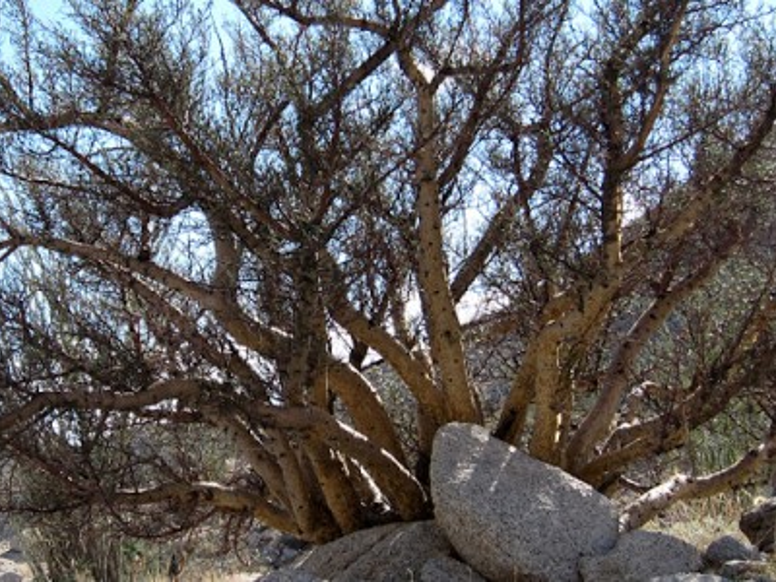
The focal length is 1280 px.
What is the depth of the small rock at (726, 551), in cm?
747.9
